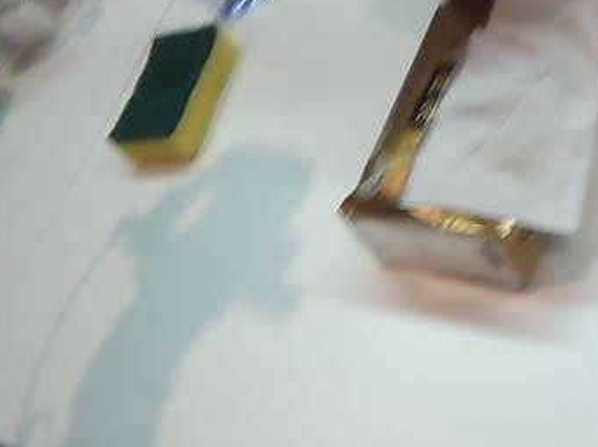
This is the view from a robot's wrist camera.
The camera is separated from the box near column 495, row 251 by 37.9 cm.
Measured from the camera, the sponge near column 167, row 113 is 59.9 cm away.
Taking its longest dimension, the sponge near column 167, row 113 measures about 11.7 cm.
